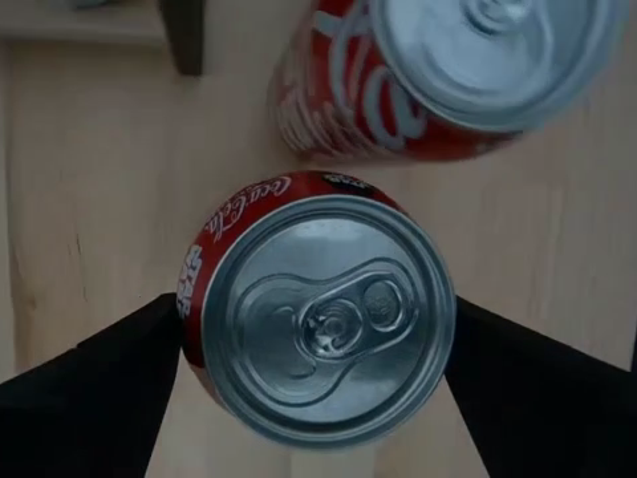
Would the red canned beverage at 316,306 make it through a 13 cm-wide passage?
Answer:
Yes.
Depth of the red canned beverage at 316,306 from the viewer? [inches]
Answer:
Maybe 3.6 in.
